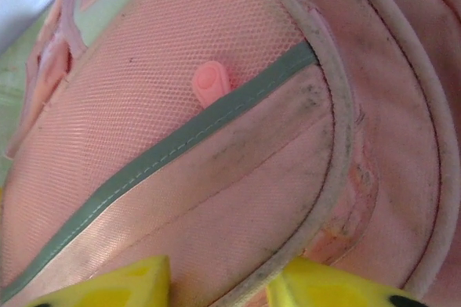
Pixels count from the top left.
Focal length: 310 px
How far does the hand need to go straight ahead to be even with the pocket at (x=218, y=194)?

15 millimetres.

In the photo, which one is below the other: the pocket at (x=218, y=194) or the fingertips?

The fingertips.

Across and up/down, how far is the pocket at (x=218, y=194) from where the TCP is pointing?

Right: 0 millimetres, then up: 17 millimetres.

